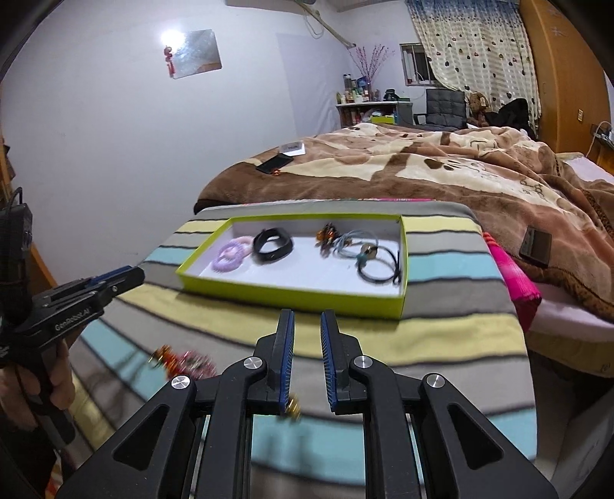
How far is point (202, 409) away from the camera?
0.063 m

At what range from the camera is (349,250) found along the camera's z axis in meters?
0.307

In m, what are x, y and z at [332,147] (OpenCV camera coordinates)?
(0.125, -0.515, 1.020)

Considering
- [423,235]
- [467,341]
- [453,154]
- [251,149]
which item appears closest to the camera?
[467,341]

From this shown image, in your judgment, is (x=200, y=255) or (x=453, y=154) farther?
(x=453, y=154)

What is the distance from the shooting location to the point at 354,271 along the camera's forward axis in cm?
27.2

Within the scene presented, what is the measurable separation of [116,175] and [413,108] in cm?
279.1

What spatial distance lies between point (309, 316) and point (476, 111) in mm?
2488

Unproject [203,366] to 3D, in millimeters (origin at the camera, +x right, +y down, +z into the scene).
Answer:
(-98, 103, 194)

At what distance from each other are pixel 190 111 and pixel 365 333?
5.601 ft

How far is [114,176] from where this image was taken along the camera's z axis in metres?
1.028

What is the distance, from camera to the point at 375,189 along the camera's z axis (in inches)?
23.80

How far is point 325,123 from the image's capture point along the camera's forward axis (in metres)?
2.211

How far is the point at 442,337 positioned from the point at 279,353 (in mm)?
166

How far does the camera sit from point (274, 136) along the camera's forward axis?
71.66 inches

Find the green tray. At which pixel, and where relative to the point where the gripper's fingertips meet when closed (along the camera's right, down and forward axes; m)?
(291, 295), offset (-0.015, 0.000, 0.100)

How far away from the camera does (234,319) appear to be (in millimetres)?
245

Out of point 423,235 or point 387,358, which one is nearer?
point 387,358
